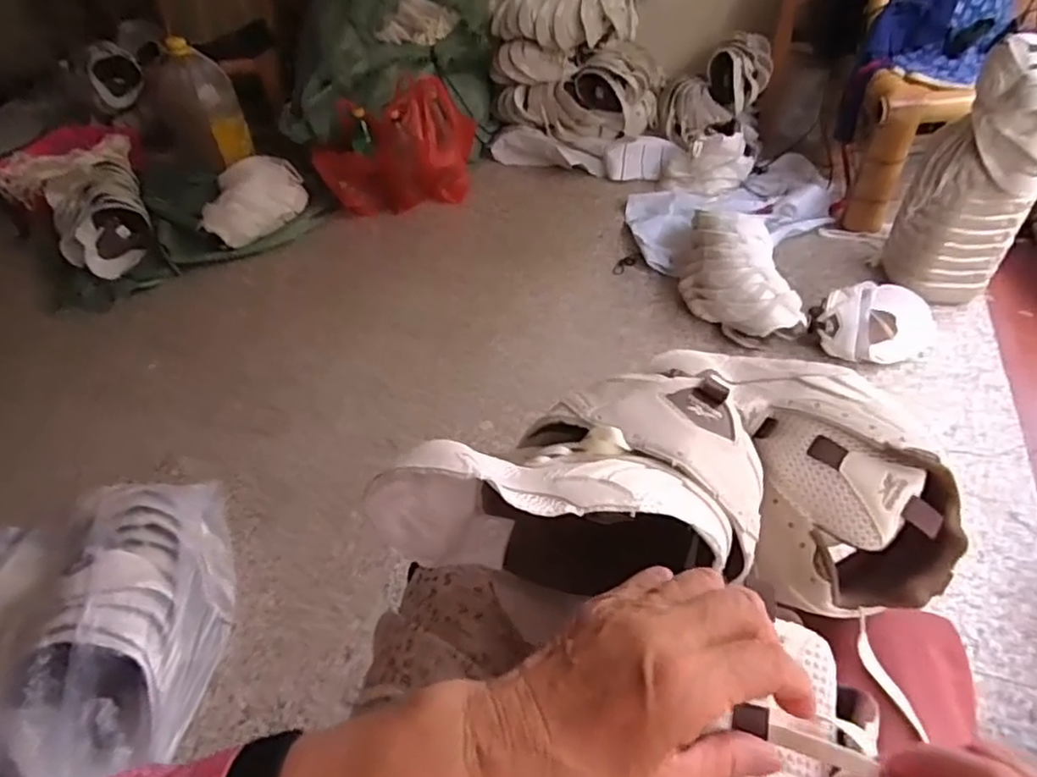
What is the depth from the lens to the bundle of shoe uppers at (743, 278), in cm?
130.8
